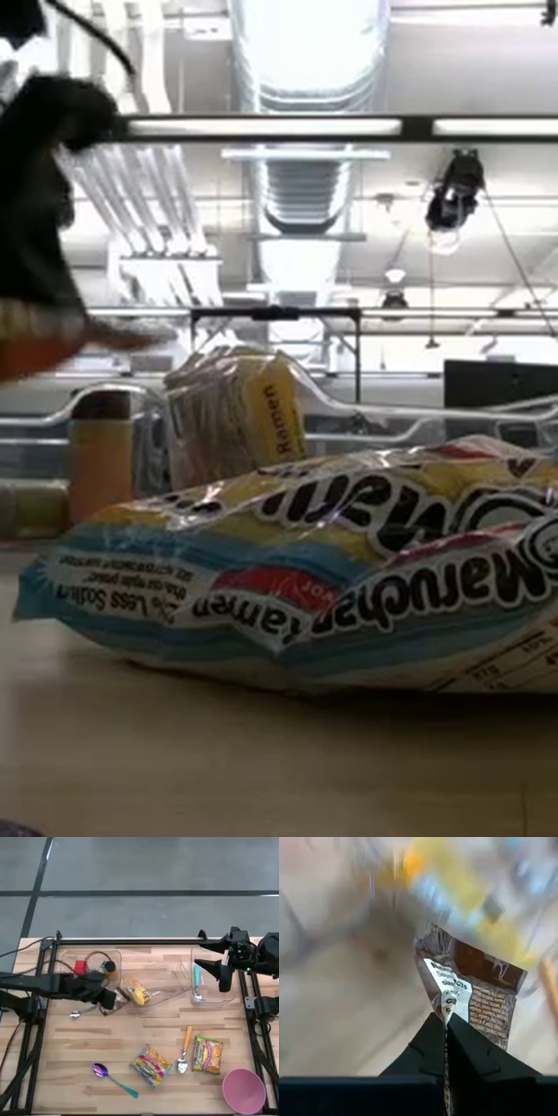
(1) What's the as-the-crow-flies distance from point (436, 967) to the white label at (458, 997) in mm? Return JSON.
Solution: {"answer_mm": 17}
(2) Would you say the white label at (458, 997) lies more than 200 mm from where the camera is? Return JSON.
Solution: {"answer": false}
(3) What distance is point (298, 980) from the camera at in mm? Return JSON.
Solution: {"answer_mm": 195}
